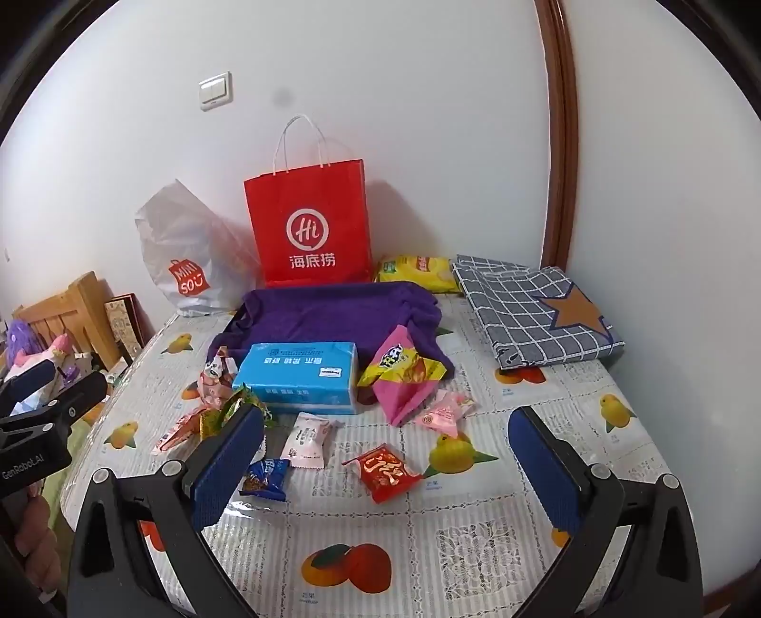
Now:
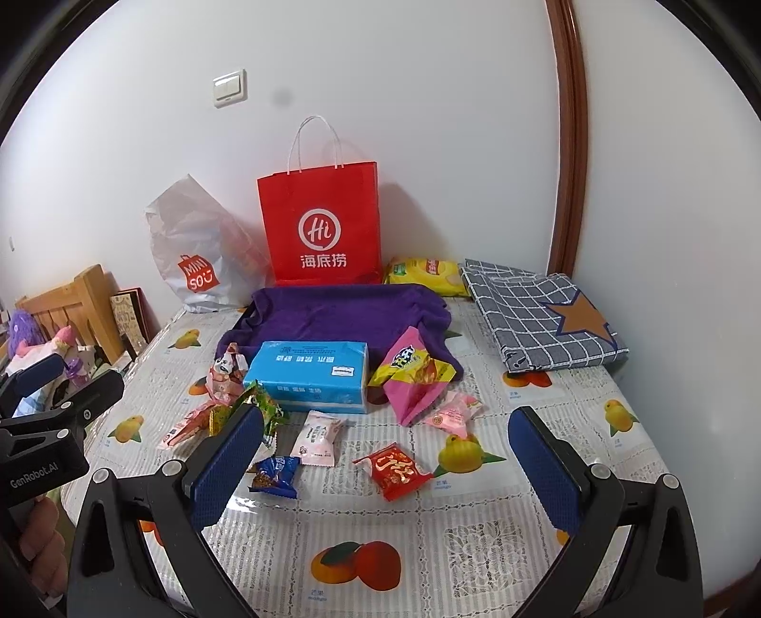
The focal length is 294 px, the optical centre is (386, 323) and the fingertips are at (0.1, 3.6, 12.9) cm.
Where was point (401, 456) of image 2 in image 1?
[389, 457]
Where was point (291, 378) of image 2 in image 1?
[279, 380]
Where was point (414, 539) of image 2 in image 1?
[404, 541]
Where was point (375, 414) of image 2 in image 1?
[365, 415]
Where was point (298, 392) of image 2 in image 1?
[286, 395]
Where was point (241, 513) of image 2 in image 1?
[233, 516]
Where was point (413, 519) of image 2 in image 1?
[403, 521]
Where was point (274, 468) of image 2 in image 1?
[263, 471]
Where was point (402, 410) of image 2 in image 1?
[392, 410]
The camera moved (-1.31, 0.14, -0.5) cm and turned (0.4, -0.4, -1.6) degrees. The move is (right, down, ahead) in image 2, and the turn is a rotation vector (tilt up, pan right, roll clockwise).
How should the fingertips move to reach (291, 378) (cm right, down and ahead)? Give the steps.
Match in image 1: (279, 380)
Lens distortion: too large to triangulate
Estimated depth ~ 33.8 cm
Right of the camera ~ -11.4 cm
Down from the camera ~ 6.6 cm
Offset = (right, down, depth) - fingertips = (-11.4, 6.6, 33.8) - (0.1, 3.6, 12.9) = (-11.5, 3.0, 20.9) cm
Between the fingers? no
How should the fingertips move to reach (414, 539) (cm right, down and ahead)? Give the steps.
Match in image 1: (404, 541)
Lens distortion: too large to triangulate
Estimated depth ~ 22.2 cm
Right of the camera ~ 2.6 cm
Down from the camera ~ 20.4 cm
Offset = (right, down, depth) - fingertips = (2.6, 20.4, 22.2) - (0.1, 3.6, 12.9) = (2.5, 16.8, 9.3) cm
Between the fingers? no
